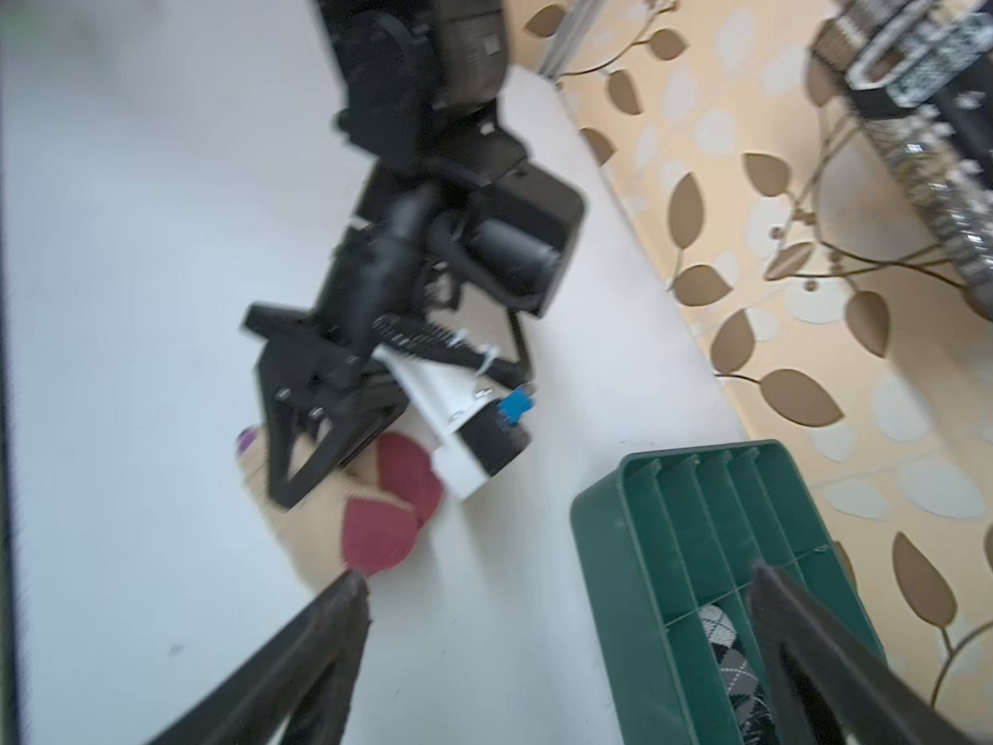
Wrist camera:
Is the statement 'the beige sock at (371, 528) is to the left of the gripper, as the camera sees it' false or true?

true

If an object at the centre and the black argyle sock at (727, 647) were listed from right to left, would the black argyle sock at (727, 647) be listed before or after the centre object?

before

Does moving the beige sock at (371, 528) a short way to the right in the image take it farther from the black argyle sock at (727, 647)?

no

